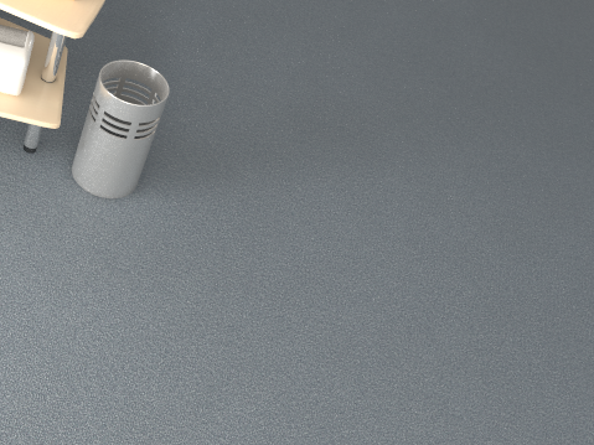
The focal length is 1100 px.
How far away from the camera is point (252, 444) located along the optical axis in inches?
111

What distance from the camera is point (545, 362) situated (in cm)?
343

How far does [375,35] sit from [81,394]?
7.49 feet

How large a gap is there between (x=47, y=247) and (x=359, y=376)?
0.93 m

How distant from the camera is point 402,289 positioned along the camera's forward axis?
3.44m

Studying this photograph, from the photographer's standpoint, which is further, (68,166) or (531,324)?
(531,324)

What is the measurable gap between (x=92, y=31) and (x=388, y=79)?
117 cm

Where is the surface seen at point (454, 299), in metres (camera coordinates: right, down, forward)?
(0.48, 0.23, 3.49)

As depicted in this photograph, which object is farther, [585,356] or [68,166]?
[585,356]

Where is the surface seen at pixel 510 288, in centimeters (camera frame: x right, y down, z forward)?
(67, 20, 363)

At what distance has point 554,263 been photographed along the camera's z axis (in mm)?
3804

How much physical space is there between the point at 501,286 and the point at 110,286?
130cm

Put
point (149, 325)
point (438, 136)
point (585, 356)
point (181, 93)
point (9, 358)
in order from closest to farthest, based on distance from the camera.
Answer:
point (9, 358), point (149, 325), point (585, 356), point (181, 93), point (438, 136)

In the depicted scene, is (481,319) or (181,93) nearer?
(481,319)

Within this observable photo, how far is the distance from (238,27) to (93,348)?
1740 mm

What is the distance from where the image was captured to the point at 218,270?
10.6ft

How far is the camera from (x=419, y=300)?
11.3 feet

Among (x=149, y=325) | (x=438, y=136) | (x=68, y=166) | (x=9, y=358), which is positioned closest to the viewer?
(x=9, y=358)

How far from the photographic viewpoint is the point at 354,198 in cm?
368

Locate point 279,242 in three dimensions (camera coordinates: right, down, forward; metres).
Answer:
(-0.05, 0.06, 3.40)

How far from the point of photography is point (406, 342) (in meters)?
3.28

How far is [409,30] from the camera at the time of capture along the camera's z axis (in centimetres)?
461

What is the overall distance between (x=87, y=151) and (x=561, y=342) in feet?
5.12
